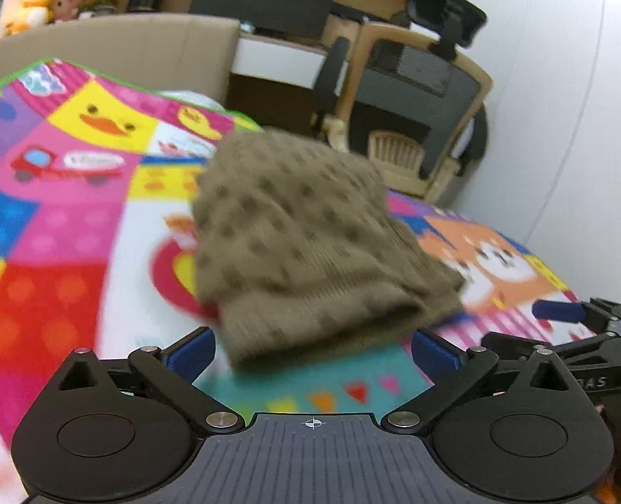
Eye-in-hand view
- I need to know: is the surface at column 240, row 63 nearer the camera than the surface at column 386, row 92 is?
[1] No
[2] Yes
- 1
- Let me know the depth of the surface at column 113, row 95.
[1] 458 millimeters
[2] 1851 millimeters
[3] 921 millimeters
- 1
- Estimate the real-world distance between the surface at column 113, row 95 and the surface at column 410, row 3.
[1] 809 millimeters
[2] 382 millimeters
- 1
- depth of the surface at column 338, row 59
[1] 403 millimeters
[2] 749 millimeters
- 2
